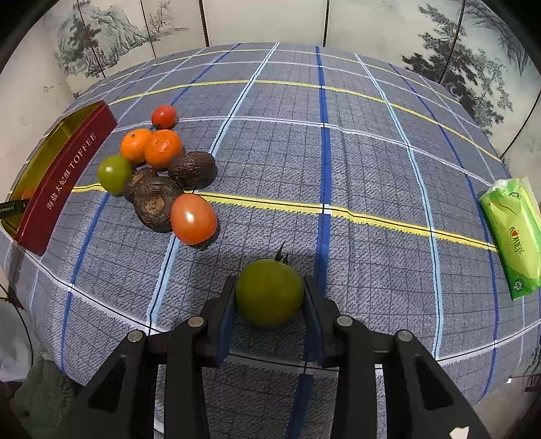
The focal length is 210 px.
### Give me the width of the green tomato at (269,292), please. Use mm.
37 mm

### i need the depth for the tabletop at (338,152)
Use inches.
7.0 in

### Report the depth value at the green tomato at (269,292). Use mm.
95 mm

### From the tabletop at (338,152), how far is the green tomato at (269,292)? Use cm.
14.5 cm

